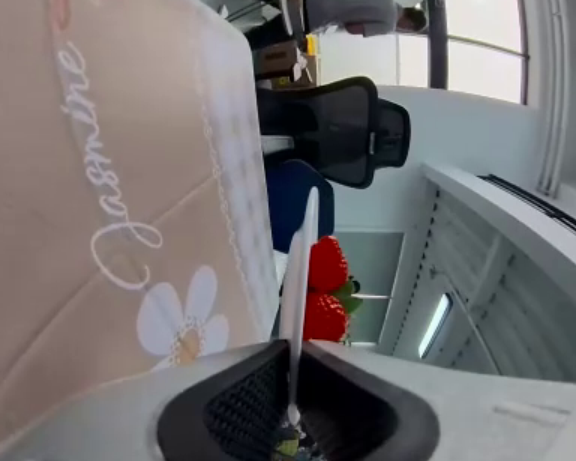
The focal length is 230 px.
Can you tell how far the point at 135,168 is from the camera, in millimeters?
151 mm

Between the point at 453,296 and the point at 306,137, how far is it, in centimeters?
277.5 cm

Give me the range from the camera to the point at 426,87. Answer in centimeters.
280.1 cm

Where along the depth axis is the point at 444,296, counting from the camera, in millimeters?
2395 mm

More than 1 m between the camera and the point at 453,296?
Yep

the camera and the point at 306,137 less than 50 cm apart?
Nope

